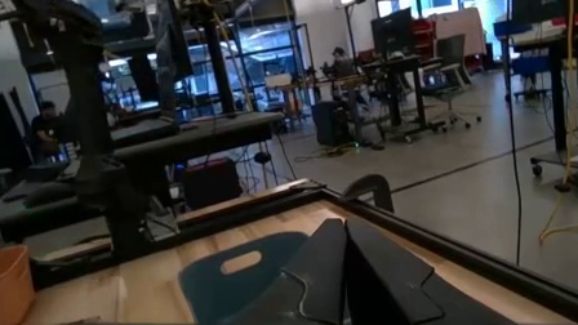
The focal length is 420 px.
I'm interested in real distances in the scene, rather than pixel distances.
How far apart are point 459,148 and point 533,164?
3.203 feet

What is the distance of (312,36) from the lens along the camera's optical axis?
18.722 ft

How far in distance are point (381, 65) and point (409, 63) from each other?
1.036 ft

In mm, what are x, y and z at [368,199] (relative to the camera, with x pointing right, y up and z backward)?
(146, -68, -764)

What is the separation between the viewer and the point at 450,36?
5.024m

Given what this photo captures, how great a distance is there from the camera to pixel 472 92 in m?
5.492

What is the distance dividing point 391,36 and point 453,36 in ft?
2.778

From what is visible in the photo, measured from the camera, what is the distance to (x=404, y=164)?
3915 mm

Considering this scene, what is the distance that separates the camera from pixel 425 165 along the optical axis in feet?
12.250

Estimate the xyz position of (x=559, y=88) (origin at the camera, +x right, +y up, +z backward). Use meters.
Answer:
(1.949, 0.534, -2.943)

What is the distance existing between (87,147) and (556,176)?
3.124 meters

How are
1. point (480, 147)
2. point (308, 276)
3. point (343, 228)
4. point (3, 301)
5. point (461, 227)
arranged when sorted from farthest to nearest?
point (480, 147) → point (461, 227) → point (3, 301) → point (343, 228) → point (308, 276)

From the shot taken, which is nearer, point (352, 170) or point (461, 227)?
point (461, 227)

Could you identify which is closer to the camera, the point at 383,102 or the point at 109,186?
the point at 109,186

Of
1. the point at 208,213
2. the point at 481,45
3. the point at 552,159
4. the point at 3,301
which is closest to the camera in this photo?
the point at 3,301

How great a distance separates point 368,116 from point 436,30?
1.342 meters

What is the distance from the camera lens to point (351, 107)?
16.784ft

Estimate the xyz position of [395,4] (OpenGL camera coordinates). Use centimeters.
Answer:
(144.8, 214.3, -563.7)

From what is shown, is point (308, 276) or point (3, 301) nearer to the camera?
point (308, 276)

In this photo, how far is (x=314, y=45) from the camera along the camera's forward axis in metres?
5.728

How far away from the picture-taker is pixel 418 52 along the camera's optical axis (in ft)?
16.301

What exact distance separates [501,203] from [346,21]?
3.788 metres

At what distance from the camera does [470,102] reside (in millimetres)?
5426
